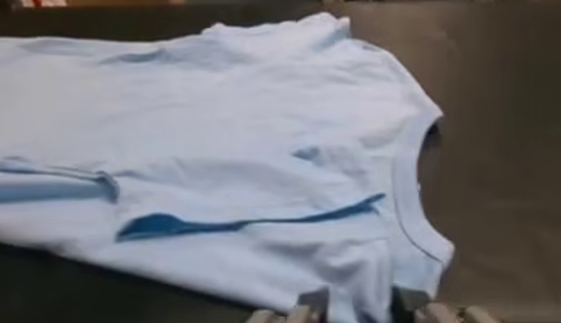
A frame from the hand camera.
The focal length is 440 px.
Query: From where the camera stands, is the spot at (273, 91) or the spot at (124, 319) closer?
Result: That would be the spot at (124, 319).
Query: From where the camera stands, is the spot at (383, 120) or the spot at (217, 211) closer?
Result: That would be the spot at (217, 211).
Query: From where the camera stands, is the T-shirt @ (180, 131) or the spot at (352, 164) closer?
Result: That would be the spot at (352, 164).
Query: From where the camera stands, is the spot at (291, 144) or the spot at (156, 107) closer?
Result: That would be the spot at (291, 144).
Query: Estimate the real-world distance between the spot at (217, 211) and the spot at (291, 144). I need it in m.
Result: Approximately 0.080m.
